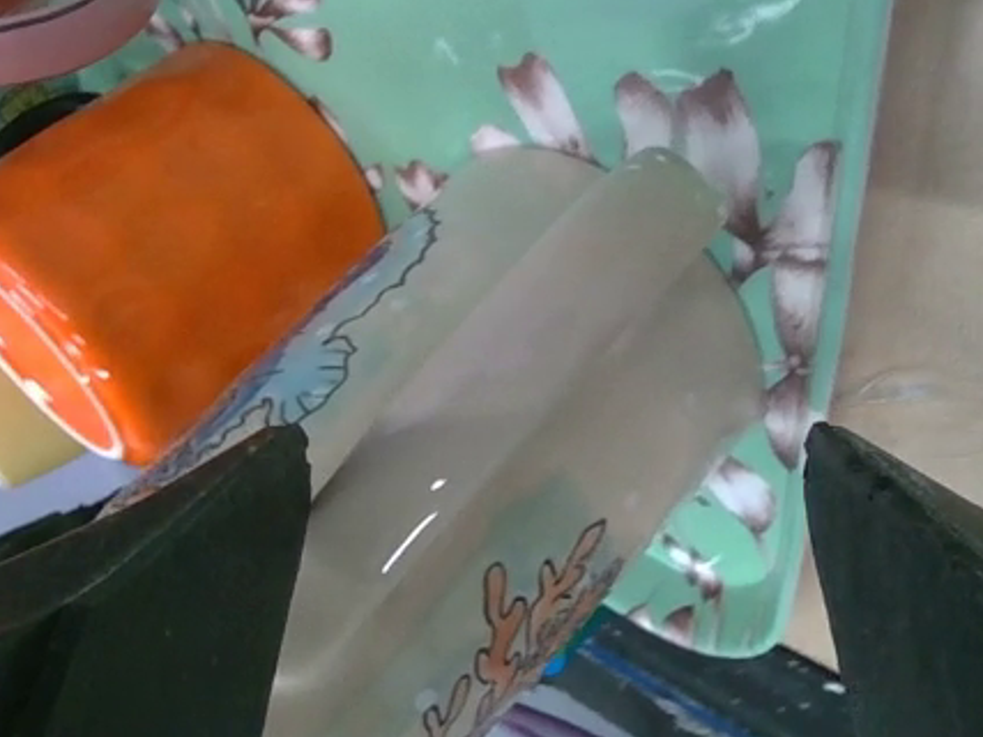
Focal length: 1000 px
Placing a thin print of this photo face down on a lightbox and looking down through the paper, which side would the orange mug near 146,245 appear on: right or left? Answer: right
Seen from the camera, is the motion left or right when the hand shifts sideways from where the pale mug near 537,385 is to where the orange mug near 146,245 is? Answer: left
